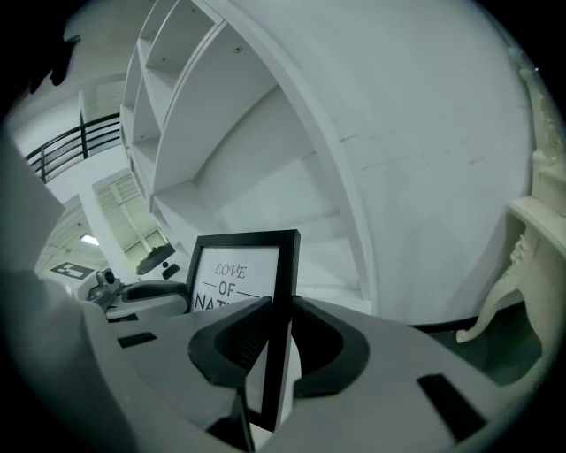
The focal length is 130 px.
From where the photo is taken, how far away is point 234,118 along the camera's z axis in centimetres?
34.8

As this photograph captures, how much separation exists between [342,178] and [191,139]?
0.461 meters

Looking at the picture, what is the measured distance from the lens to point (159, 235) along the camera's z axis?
4225mm

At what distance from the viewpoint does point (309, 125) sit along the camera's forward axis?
118 millimetres

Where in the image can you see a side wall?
(425,159)

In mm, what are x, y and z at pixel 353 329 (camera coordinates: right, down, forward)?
(35, 49, 53)

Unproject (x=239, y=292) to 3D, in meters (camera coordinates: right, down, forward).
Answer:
(-0.044, 0.063, 0.125)

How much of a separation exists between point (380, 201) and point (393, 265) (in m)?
0.244

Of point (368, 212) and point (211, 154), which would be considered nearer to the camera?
point (368, 212)

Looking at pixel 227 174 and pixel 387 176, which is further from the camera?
pixel 227 174

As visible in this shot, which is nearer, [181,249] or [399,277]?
[399,277]

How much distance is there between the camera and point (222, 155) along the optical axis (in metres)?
0.502

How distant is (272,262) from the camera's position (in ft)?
0.402

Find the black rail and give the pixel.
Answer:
[83, 140]

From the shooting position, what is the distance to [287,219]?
1.698 ft

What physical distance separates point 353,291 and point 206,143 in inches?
25.00

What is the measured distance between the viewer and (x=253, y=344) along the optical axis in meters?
0.079

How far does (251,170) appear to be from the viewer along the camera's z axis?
0.481 m

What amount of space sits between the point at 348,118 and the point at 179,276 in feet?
4.533
